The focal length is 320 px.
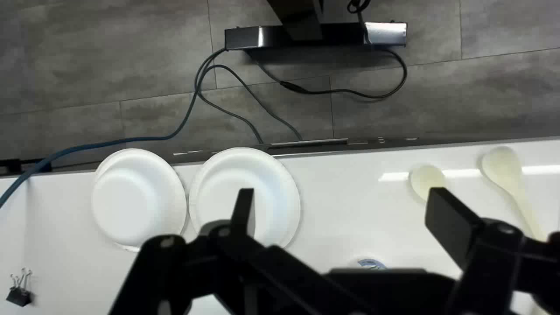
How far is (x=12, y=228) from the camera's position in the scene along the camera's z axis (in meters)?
0.529

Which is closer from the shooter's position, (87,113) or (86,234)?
(86,234)

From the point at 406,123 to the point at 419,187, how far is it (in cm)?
80.4

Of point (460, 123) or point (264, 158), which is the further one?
point (460, 123)

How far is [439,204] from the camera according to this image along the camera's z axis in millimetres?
147

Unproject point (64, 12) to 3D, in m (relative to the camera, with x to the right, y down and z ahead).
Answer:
(-0.927, -0.626, 1.363)

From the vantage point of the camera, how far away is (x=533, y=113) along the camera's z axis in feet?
3.378

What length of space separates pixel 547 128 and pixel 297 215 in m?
1.047

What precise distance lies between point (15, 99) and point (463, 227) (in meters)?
1.898

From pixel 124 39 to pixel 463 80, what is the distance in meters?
1.291

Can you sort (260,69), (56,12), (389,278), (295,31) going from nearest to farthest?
(389,278) < (295,31) < (260,69) < (56,12)

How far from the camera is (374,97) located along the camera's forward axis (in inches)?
44.69

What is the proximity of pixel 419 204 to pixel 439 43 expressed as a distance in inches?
34.83

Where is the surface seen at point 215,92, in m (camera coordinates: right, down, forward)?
(-0.264, -0.265, 1.274)

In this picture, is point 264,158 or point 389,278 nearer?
point 389,278

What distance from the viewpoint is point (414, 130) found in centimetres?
111.6

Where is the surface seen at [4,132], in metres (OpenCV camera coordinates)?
(-1.310, -0.129, 1.515)

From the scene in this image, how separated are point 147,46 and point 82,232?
101.3 centimetres

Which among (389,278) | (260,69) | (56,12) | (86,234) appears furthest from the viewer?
(56,12)

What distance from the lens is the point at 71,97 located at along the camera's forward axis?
4.616 ft

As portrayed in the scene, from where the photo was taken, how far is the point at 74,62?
4.532 feet

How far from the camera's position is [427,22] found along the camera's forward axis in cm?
106.1

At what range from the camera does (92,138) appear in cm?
141.3
